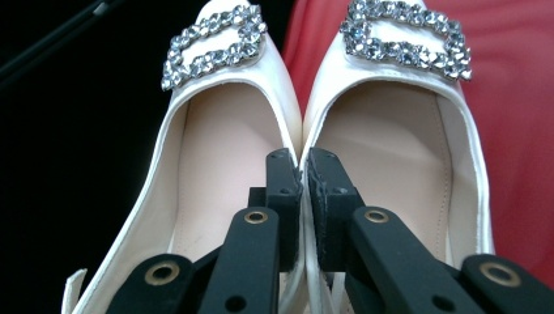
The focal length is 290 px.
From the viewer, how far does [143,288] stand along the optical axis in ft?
0.172
